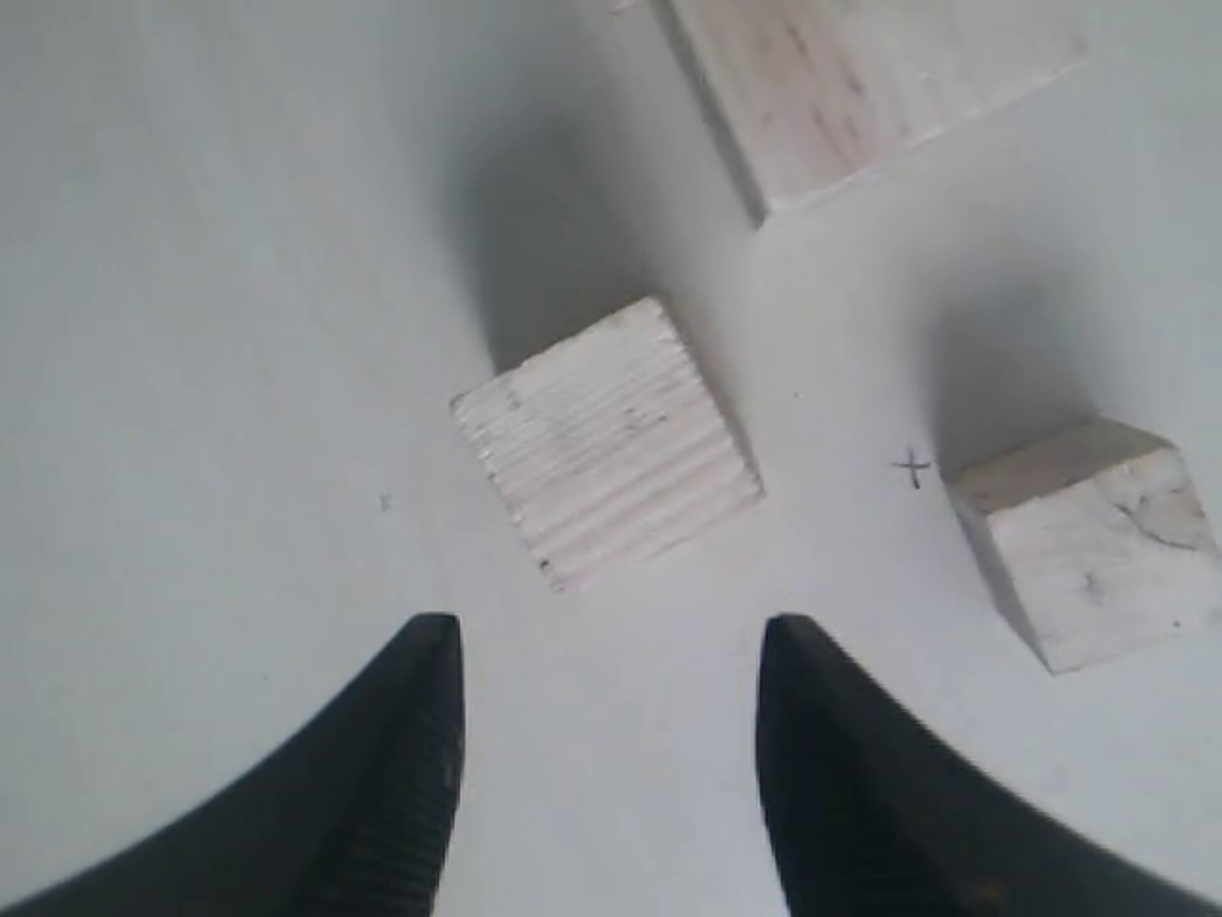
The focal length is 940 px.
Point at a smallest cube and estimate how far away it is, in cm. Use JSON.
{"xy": [1089, 526], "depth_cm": 19.3}
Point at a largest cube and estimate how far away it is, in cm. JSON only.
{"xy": [613, 459], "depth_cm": 19.1}
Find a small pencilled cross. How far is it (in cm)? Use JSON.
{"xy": [909, 467], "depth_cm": 23.3}
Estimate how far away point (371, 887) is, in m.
0.08
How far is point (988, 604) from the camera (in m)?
0.24
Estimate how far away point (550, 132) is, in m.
0.23
